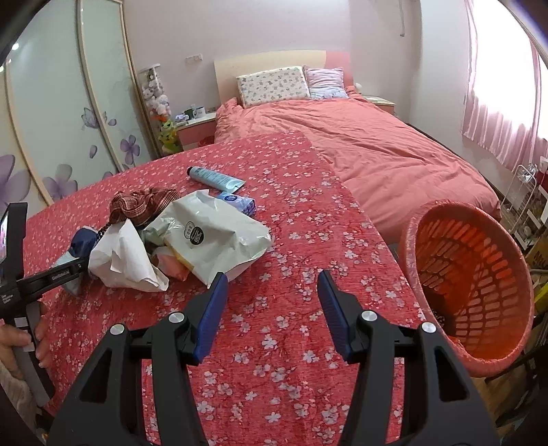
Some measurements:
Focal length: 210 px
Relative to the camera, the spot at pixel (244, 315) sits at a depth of 16.8 cm.
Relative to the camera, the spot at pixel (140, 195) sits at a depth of 22.0 cm.
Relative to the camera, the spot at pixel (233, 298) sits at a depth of 18.1 cm.
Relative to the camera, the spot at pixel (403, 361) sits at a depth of 11.9 cm.
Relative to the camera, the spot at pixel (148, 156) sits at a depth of 184.7 cm.
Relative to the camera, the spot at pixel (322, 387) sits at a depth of 11.8 cm.
